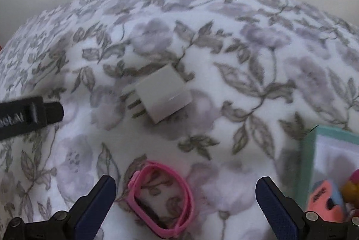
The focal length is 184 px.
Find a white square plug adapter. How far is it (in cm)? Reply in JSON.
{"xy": [165, 97], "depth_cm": 15.8}
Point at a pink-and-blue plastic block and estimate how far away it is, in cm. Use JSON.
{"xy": [325, 197], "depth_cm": 10.7}
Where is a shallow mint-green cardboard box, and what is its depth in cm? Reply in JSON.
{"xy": [307, 168], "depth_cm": 12.1}
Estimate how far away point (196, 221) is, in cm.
13.7
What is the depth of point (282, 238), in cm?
6.9
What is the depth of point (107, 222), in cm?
14.3
